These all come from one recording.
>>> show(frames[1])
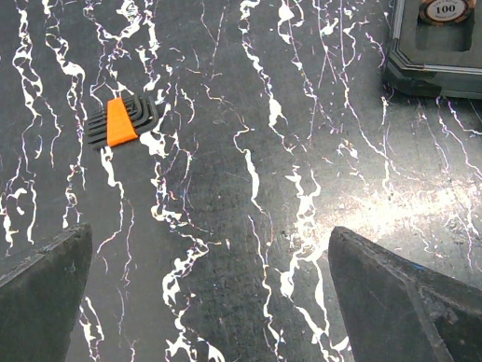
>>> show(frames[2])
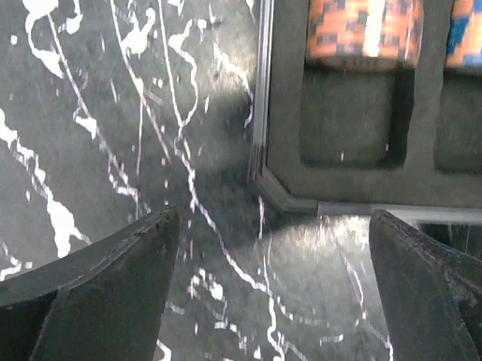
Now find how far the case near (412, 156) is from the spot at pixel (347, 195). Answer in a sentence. It comes to 2.9 cm.
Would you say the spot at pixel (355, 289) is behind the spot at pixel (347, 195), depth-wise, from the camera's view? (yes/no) yes
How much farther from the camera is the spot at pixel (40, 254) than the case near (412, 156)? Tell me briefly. Close to 6.9 cm.
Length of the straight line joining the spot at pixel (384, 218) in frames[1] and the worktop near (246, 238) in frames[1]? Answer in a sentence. My estimate is 12.0 cm.
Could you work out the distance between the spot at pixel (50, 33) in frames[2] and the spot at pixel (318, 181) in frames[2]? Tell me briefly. Looks like 14.3 cm.
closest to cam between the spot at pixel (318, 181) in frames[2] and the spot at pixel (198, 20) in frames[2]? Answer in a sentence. Pretty sure it's the spot at pixel (318, 181) in frames[2].
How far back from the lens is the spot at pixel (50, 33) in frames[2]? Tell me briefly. Somewhere near 19.4 cm.
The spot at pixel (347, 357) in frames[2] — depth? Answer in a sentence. I'd estimate 22.0 cm.
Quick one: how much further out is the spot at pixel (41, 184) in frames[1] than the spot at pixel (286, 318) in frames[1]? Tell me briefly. Estimated 7.6 cm.
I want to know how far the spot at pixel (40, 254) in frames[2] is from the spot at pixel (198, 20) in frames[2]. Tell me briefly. 14.1 cm
